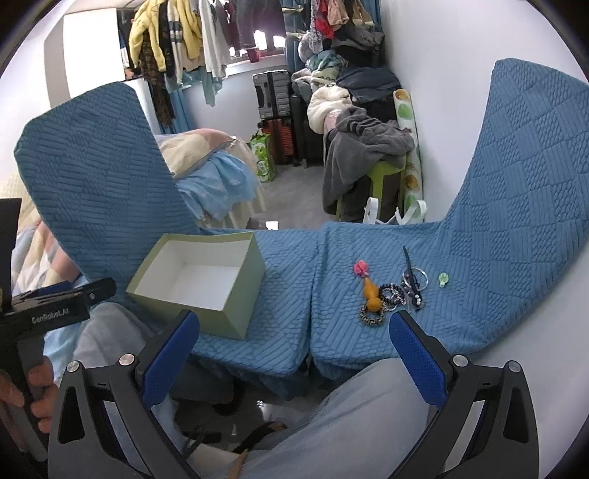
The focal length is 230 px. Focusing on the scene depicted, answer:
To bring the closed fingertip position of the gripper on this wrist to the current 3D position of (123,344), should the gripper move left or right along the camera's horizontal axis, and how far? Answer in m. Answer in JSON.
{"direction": "left", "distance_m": 0.283}

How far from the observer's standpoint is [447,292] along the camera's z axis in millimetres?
400

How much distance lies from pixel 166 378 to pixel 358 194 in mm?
1142

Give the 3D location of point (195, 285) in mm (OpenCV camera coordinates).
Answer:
(-228, 91, 494)

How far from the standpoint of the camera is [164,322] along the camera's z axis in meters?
0.405

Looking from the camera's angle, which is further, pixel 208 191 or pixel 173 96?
pixel 173 96

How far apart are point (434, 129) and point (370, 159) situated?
13.10 inches

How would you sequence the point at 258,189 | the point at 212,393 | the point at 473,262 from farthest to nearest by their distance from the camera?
1. the point at 258,189
2. the point at 212,393
3. the point at 473,262

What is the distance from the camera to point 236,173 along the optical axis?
0.829m

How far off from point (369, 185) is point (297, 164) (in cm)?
90.8

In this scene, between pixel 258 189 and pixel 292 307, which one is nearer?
pixel 292 307

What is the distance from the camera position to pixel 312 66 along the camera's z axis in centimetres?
128.7

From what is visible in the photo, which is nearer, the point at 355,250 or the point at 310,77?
the point at 355,250

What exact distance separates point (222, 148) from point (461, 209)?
833mm

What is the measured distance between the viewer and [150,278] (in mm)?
431

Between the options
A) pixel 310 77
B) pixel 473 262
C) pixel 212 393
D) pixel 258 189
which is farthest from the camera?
pixel 310 77

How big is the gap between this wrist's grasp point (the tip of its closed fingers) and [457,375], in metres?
0.095

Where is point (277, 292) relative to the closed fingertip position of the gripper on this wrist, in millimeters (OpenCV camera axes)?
(-30, 57, 323)

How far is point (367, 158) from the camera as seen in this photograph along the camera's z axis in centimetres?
76.4

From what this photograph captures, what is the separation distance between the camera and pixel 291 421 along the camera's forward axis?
59.6 centimetres

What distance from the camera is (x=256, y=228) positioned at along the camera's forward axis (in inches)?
51.08

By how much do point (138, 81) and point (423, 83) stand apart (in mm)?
2658

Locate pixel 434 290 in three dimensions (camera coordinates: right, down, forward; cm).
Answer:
(30.6, 9.5, 40.8)

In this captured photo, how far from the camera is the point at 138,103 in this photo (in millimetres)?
369

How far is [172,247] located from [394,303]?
1.685 ft

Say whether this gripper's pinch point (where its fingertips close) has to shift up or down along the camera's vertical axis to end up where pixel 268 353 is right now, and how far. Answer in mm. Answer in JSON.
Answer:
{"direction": "down", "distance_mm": 149}

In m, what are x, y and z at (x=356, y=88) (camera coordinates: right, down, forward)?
(0.369, -0.892, 1.020)
